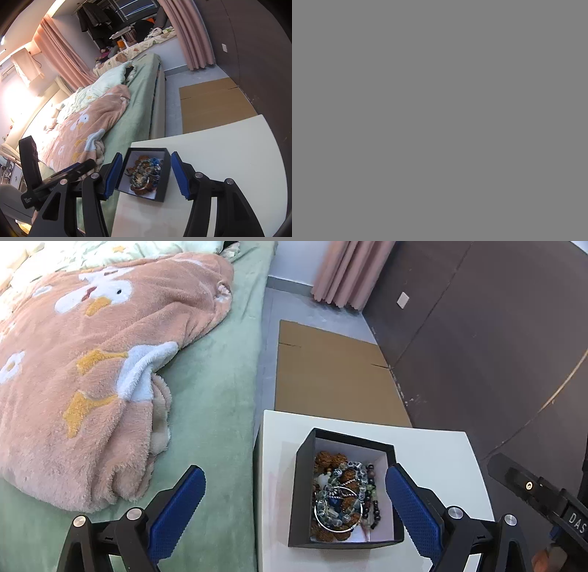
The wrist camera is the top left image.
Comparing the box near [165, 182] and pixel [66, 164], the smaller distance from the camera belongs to the box near [165, 182].
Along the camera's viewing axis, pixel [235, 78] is 843 mm out.
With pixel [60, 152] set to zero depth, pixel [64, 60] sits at 922 mm.
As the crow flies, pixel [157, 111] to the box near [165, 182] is 581 mm.
